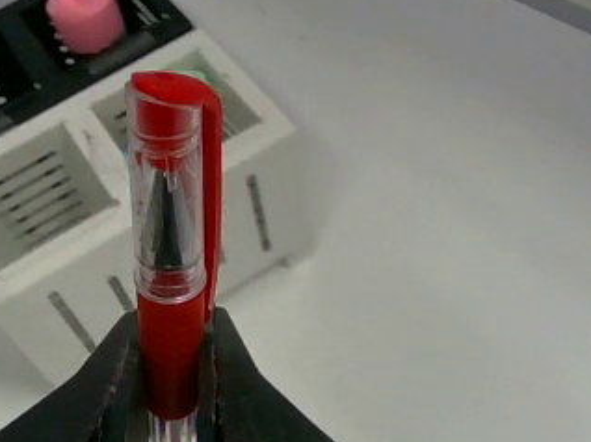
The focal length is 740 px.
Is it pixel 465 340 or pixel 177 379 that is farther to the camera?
pixel 465 340

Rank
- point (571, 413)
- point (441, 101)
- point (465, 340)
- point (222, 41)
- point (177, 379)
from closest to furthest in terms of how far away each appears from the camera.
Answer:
1. point (177, 379)
2. point (571, 413)
3. point (465, 340)
4. point (441, 101)
5. point (222, 41)

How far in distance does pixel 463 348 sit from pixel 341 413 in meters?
0.085

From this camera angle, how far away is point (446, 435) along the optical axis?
427 millimetres

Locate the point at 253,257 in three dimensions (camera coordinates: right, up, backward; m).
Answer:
(-0.027, -0.022, -0.457)

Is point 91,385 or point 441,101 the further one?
point 441,101

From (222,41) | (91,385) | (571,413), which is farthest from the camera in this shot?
(222,41)

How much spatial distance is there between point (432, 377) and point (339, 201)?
0.142 m

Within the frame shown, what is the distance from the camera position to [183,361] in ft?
0.401

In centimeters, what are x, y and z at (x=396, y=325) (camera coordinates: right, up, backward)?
(6.2, -6.5, -46.8)

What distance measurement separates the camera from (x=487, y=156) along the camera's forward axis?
53.7cm

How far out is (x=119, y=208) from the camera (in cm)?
37.2

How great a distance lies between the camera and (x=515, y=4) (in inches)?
24.61

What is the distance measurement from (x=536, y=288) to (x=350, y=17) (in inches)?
11.19

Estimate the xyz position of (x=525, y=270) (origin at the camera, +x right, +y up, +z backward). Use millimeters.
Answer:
(144, -31, -484)

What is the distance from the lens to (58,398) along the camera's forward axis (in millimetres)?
95

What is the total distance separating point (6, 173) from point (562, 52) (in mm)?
422

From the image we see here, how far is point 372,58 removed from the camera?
1.977 ft

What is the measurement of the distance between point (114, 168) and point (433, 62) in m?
0.306

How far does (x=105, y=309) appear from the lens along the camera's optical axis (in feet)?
1.315

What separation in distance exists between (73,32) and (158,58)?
0.059 m

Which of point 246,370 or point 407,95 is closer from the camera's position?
point 246,370

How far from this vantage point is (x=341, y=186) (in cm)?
53.3
